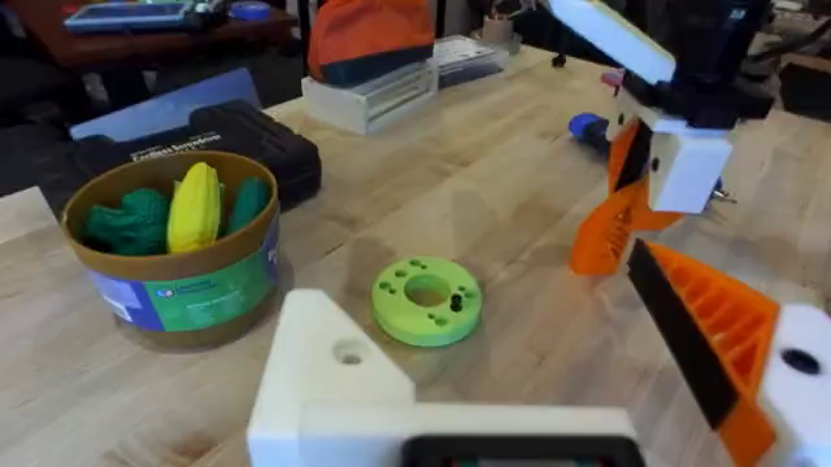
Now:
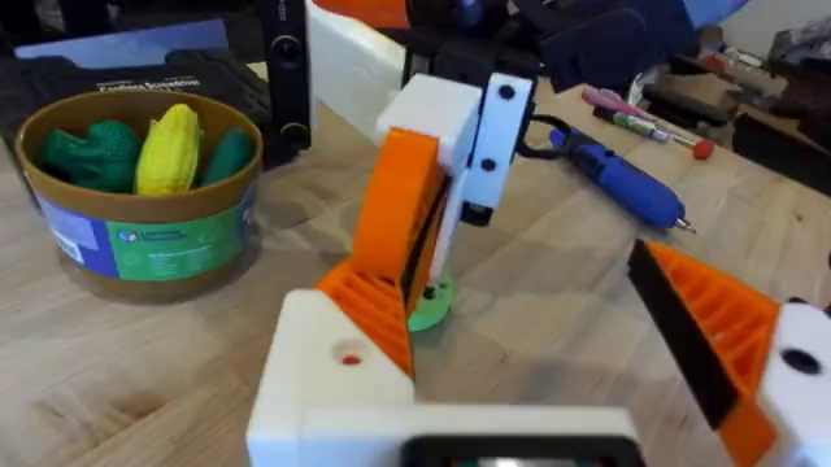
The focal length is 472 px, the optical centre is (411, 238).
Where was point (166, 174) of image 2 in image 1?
[193, 230]
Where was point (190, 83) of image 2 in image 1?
[212, 139]
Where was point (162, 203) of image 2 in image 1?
[191, 257]
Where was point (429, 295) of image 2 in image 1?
[456, 307]
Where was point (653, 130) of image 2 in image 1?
hidden
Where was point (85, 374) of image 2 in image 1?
[145, 423]
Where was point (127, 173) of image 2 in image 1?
[160, 234]
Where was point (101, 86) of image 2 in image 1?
[134, 156]
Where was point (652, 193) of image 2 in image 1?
hidden
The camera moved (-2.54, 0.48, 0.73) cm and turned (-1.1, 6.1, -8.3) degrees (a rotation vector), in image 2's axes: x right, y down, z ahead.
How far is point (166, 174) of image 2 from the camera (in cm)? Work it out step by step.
Match in image 1: (193, 230)
Lens distortion: small
Corrected for the turn = (193, 230) rotated by (1.1, -6.1, 8.3) degrees = (133, 183)
Disparity in x = 133 - 166 = -33 px
Pixels from centre = 133 - 411 = -278 px
Depth = (focal length * move right - pixels from centre * move ahead) / disparity = (472 * (-2.54) - (-278) * 0.73) / (-33) = (-1198.88 - (-202.94)) / (-33) = -995.94 / (-33) = 30.2 cm
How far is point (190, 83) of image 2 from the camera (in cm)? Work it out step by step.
Match in image 1: (212, 139)
Lens distortion: small
Corrected for the turn = (212, 139) rotated by (1.1, -6.1, 8.3) degrees = (167, 91)
Disparity in x = 167 - 190 = -23 px
Pixels from centre = 167 - 411 = -244 px
Depth = (focal length * move right - pixels from centre * move ahead) / disparity = (472 * (-2.54) - (-244) * 0.73) / (-23) = (-1198.88 - (-178.12)) / (-23) = -1020.76 / (-23) = 44.4 cm
